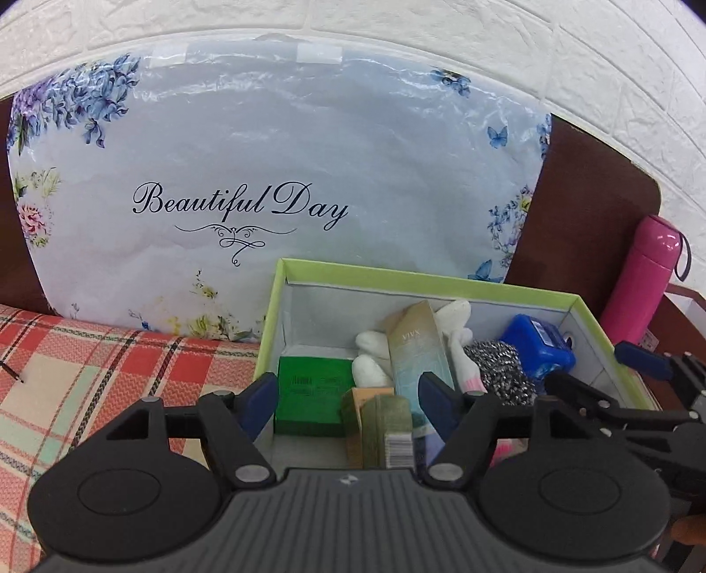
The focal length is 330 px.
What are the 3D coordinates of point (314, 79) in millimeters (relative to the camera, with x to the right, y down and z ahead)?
(-22, -146, 182)

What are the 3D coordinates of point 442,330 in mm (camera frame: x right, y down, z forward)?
(75, 26, 255)

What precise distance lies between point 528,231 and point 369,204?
14.9cm

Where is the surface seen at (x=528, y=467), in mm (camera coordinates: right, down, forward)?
(40, 37, 57)

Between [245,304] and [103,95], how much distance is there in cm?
22.4

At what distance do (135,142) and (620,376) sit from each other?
0.43 m

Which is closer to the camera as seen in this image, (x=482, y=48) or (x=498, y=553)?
(x=498, y=553)

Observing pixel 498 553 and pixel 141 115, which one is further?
pixel 141 115

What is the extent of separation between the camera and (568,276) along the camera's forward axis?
0.958 ft

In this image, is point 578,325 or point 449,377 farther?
point 578,325

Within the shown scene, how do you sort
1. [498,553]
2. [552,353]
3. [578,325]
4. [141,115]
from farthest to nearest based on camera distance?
[578,325] → [552,353] → [141,115] → [498,553]

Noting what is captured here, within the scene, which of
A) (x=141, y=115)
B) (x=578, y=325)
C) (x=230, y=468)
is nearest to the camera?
(x=230, y=468)

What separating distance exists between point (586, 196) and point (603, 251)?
0.08 meters

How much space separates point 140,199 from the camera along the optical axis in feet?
0.71

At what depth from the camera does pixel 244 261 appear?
260mm

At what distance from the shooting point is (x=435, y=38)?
0.602ft

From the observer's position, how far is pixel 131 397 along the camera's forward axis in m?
0.22

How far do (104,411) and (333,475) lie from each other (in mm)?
243

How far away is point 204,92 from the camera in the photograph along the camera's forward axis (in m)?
0.18

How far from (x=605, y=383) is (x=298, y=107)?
326mm

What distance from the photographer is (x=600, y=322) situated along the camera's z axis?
12.28 inches

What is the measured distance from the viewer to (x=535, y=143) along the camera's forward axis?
21.2cm

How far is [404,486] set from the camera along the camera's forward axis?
0.06 m
